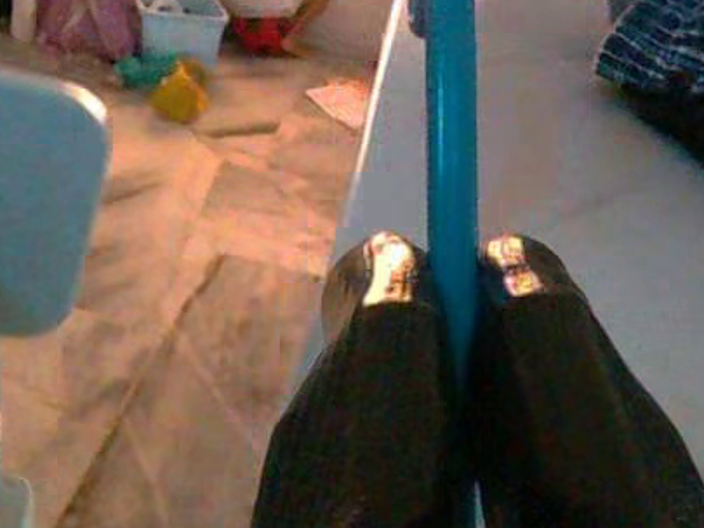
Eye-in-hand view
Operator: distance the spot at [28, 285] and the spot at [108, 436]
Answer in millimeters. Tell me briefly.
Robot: Going straight from the spot at [28, 285] to the spot at [108, 436] covers 584 millimeters.
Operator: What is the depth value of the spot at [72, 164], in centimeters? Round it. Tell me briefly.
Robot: The spot at [72, 164] is at a depth of 45 centimeters.
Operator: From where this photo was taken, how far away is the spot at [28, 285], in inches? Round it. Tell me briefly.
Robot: The z-distance from the camera to the spot at [28, 285] is 19 inches.
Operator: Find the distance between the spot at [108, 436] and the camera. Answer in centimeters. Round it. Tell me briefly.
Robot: Seen from the camera, the spot at [108, 436] lies at a depth of 102 centimeters.
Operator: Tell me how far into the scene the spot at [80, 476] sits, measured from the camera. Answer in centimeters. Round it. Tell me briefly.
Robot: The range from the camera to the spot at [80, 476] is 97 centimeters.
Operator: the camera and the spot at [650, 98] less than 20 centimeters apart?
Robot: no
